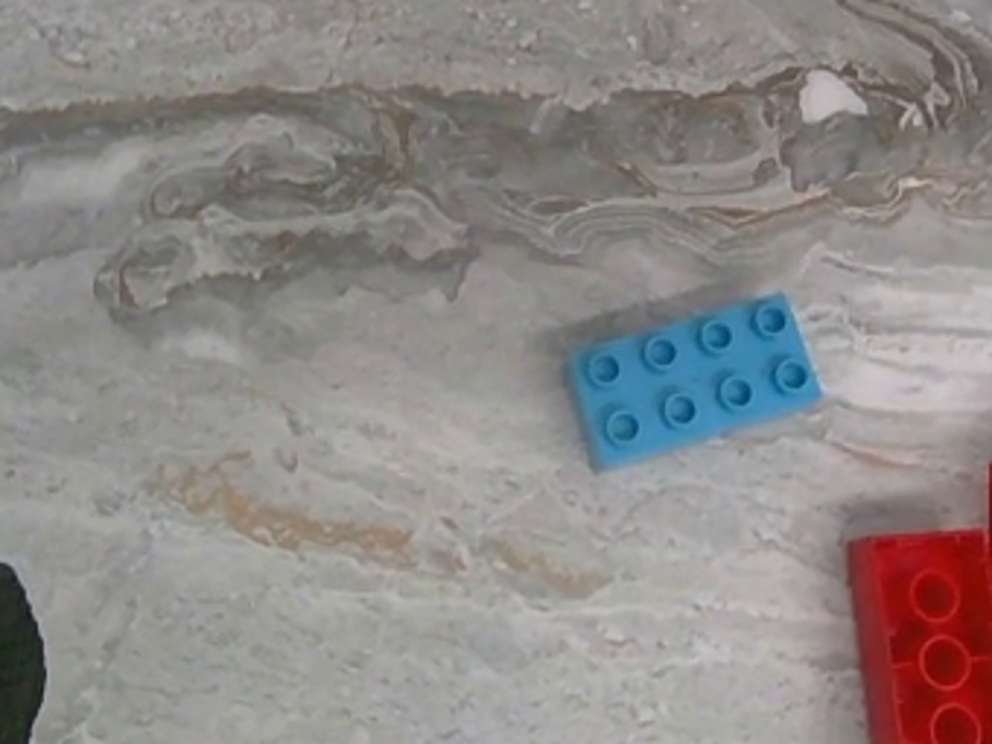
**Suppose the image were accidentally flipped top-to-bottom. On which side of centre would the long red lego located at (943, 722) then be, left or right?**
right

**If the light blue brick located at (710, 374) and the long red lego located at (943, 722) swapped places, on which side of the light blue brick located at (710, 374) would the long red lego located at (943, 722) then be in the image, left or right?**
left

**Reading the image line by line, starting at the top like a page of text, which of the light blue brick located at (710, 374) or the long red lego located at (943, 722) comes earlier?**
the light blue brick

